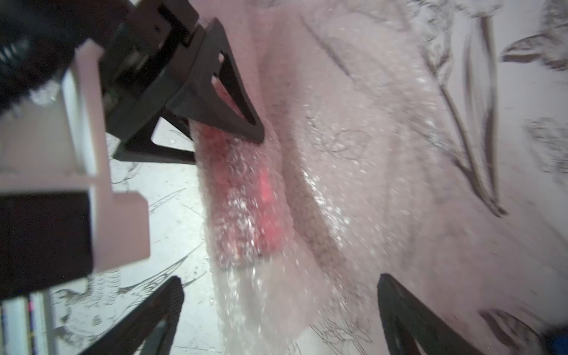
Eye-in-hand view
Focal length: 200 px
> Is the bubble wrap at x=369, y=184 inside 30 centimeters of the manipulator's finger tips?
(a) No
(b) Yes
(b) Yes
